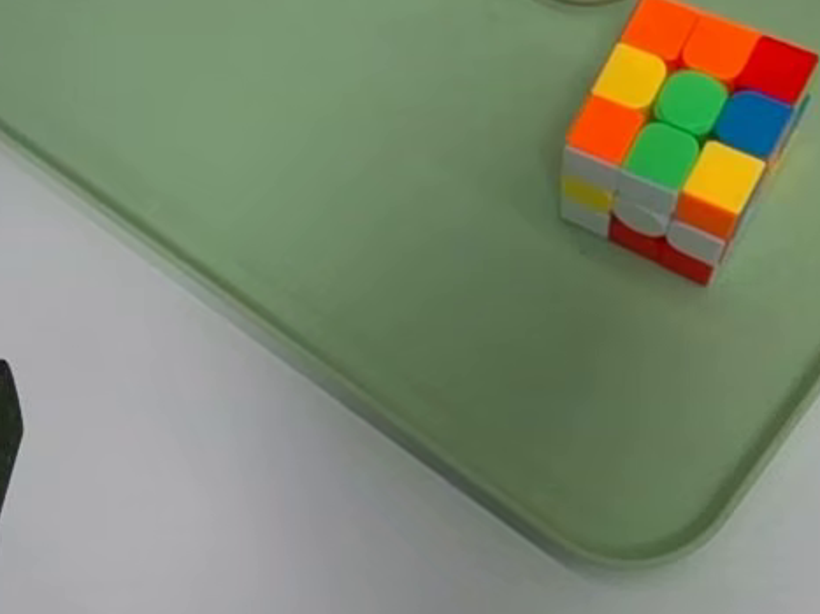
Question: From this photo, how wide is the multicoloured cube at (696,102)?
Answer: approx. 55 mm

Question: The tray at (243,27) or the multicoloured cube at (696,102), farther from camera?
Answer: the tray

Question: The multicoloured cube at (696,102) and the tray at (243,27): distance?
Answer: approx. 178 mm

